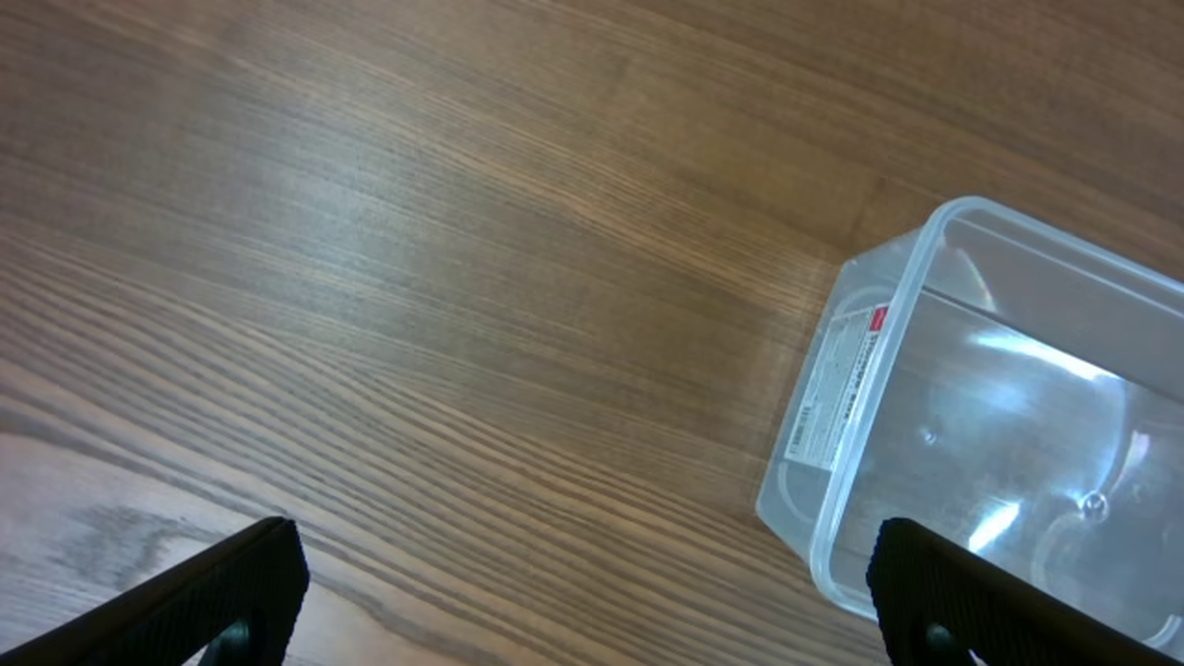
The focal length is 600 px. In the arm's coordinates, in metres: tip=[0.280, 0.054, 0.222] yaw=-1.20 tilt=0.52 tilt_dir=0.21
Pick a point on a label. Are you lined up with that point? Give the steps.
Label: pixel (853, 332)
Where the gripper would land: (550, 423)
Gap right in the image ≈ 0.139 m
Gap up in the image ≈ 0.048 m
Image right, in the arm's axes = (cos(yaw), sin(yaw)) = (cos(-1.20), sin(-1.20)) = (0.362, -0.932)
Image up, in the arm's axes = (-sin(yaw), cos(yaw)) = (0.932, 0.362)
Move = gap right × image right + gap up × image up = 0.139 × (0.362, -0.932) + 0.048 × (0.932, 0.362) = (0.095, -0.112) m
Target = tip + move = (0.280, 0.054) + (0.095, -0.112) = (0.375, -0.058) m
Length of the move = √(0.095² + (-0.112)²) = 0.147 m
Lined up (within 0.02 m)? 0.147 ≥ 0.02, so no
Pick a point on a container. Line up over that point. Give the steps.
Container: pixel (985, 417)
Where the gripper would land: (550, 423)
Gap right in the image ≈ 0.260 m
Gap up in the image ≈ 0.004 m
Image right, in the arm's axes = (cos(yaw), sin(yaw)) = (cos(-1.20), sin(-1.20)) = (0.362, -0.932)
Image up, in the arm's axes = (-sin(yaw), cos(yaw)) = (0.932, 0.362)
Move = gap right × image right + gap up × image up = 0.260 × (0.362, -0.932) + 0.004 × (0.932, 0.362) = (0.098, -0.241) m
Target = tip + move = (0.280, 0.054) + (0.098, -0.241) = (0.378, -0.187) m
Length of the move = √(0.098² + (-0.241)²) = 0.260 m
Already lined up (within 0.02 m)? 0.260 ≥ 0.02, so no
